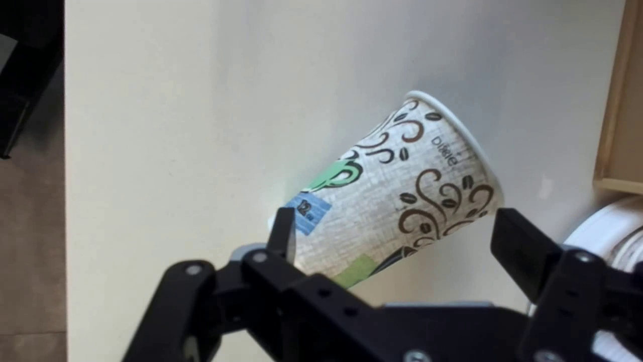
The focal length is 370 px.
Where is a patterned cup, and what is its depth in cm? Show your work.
Pixel: (409, 186)
Edges: (356, 144), (412, 253)
Size in the image = √((412 − 356)² + (253 − 144)²) = 123 px
Physical size ≈ 6.9 cm
Distance = focal length × physical size / size in the image = 370 × 6.9 / 123 = 20.8 cm
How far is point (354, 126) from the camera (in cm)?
25.5
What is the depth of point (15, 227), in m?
0.96
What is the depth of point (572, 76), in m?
0.29
